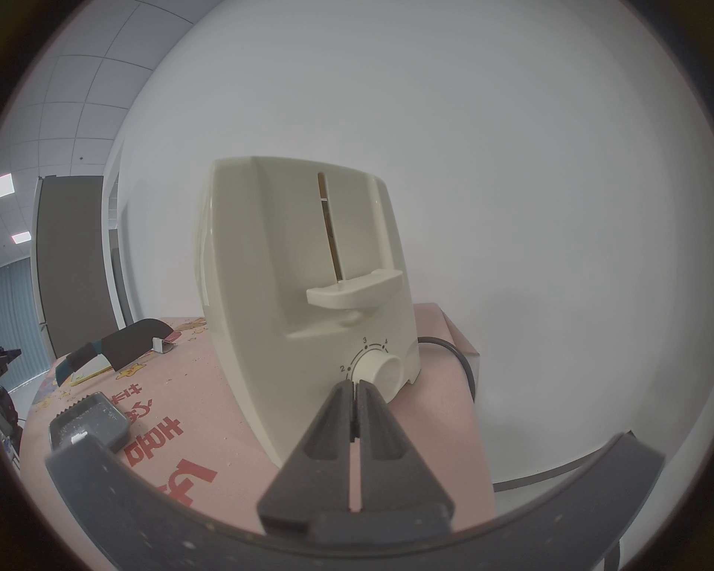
> Determine whether the spot at 491,349 is positioned at a distance of less than 77 cm from the camera. Answer in JSON.
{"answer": true}
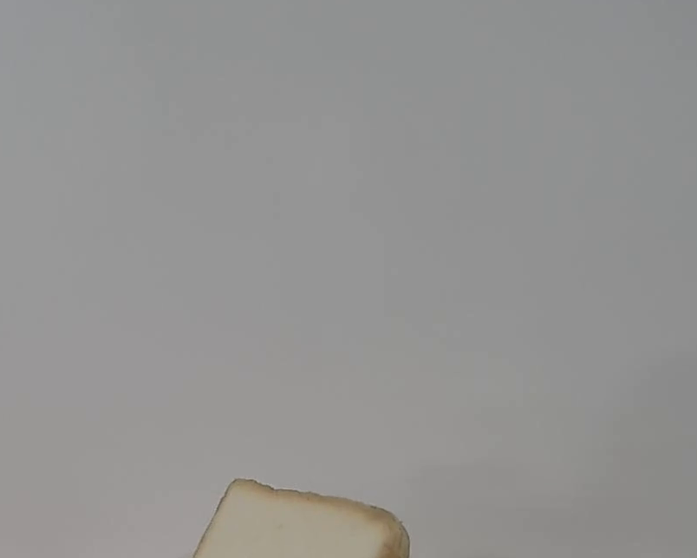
> Determine whether the spot at 596,75 is positioned at a distance of less than 41 cm from the camera. Answer in JSON.
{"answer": true}
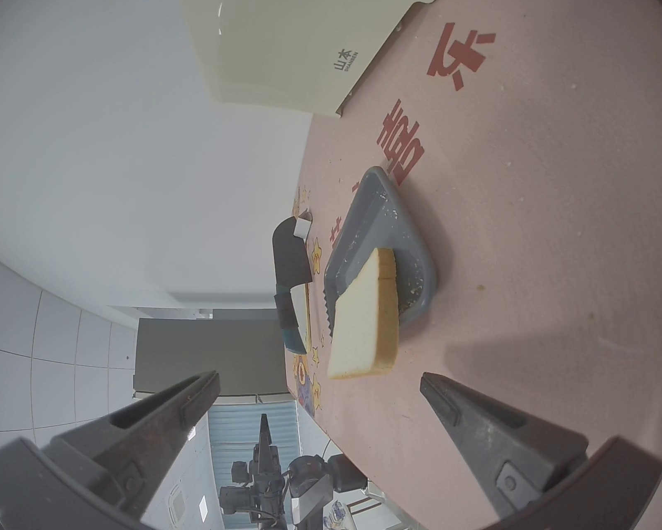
> Determine whether the spot at 258,375 is positioned at a distance of less than 50 cm from the camera. Answer in JSON.
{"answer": false}
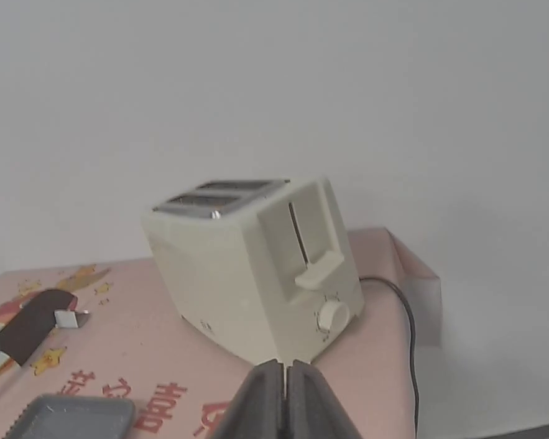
> Determine whether the spot at 146,136 is positioned at a distance of less than 20 cm from the camera. Answer in JSON.
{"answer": false}
